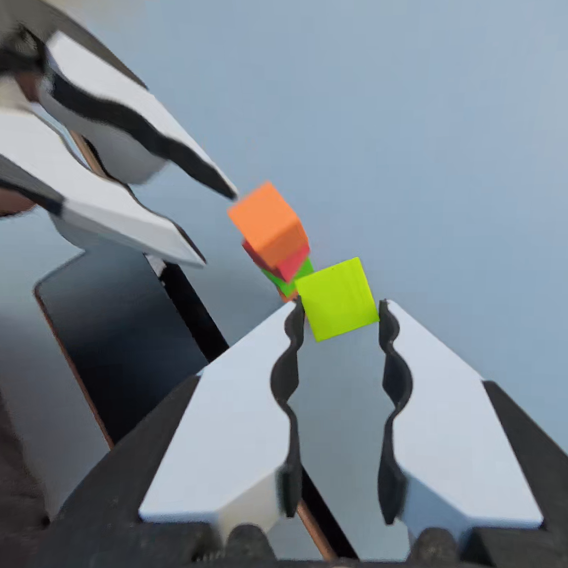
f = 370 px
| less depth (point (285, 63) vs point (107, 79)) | point (107, 79) |
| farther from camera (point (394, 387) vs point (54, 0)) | point (54, 0) |
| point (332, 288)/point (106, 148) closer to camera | point (332, 288) |
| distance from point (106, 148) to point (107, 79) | 0.038m |
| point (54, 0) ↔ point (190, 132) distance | 0.227m |
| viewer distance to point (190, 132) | 0.380m |
